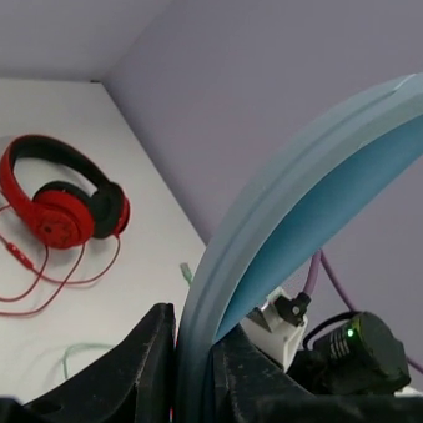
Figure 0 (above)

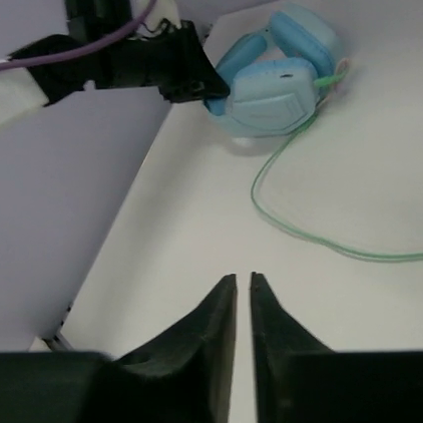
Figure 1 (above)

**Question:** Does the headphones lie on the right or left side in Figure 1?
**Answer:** right

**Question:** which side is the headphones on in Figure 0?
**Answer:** left

